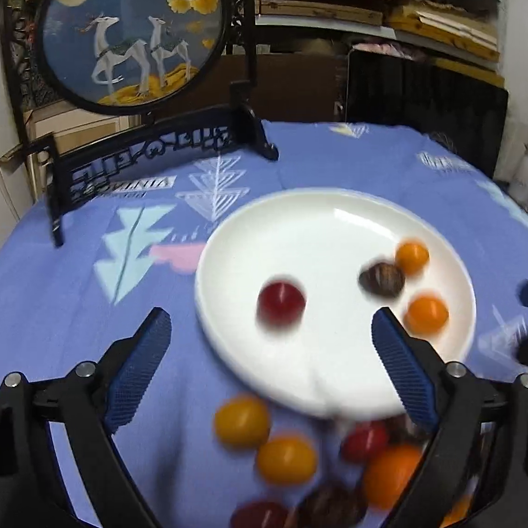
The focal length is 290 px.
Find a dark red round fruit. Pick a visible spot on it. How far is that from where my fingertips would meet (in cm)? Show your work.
Where the fingertips would meet: pixel (269, 310), depth ≈ 13.1 cm
Dark red round fruit: pixel (280, 304), depth ≈ 20.5 cm
Forward = object depth - fingertip depth = 20.5 - 13.1 = 7.4 cm
Right of the fingertips ≈ 0.8 cm
Down from the fingertips ≈ 1.6 cm
Distance = √(forward² + right² + down²) = √(7.4² + 0.8² + 1.6²) = 7.6 cm
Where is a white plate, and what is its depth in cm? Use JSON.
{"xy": [316, 238], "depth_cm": 31.2}
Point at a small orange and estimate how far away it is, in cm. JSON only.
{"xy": [412, 254], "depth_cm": 25.2}
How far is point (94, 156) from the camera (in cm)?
35.7
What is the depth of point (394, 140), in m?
0.57
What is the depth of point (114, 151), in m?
0.38
